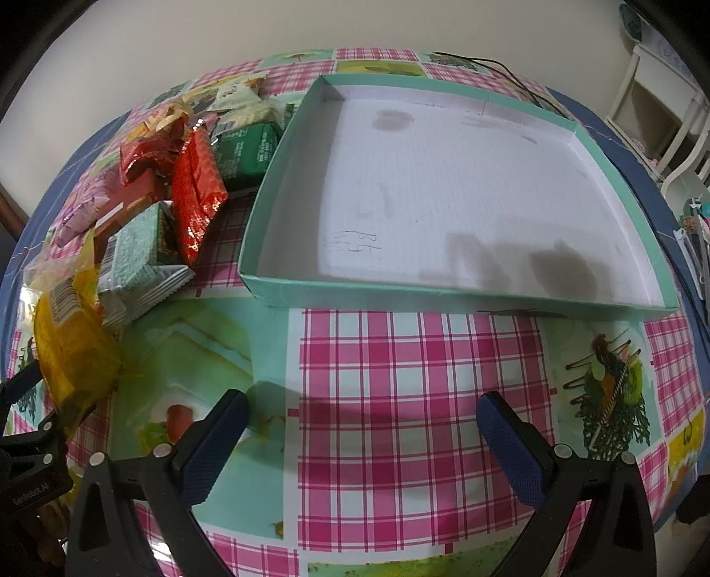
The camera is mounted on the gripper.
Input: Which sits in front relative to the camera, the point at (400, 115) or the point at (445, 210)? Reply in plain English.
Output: Of the point at (445, 210) and the point at (400, 115), the one nearer the lens is the point at (445, 210).
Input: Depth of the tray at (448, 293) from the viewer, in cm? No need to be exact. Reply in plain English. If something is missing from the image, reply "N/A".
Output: The camera is separated from the tray at (448, 293) by 10 centimeters.
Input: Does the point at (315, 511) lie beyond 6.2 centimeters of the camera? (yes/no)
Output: yes
